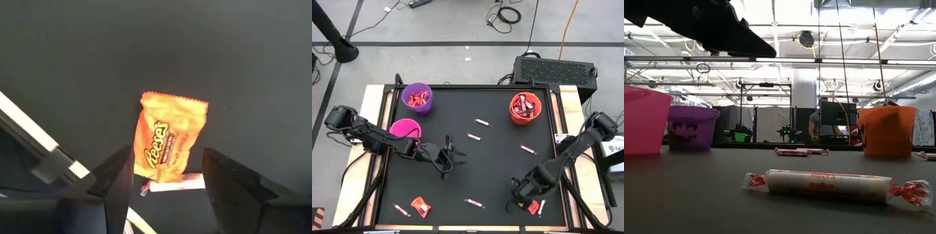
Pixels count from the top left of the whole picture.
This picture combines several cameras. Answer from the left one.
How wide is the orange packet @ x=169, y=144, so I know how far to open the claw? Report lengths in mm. That'd be about 51 millimeters.
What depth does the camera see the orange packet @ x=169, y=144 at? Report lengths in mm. The depth is 176 millimeters.
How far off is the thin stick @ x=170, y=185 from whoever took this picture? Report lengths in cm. Somewhere near 20.1 centimeters.
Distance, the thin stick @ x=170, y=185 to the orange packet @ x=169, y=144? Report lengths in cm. It comes to 4.9 centimeters.
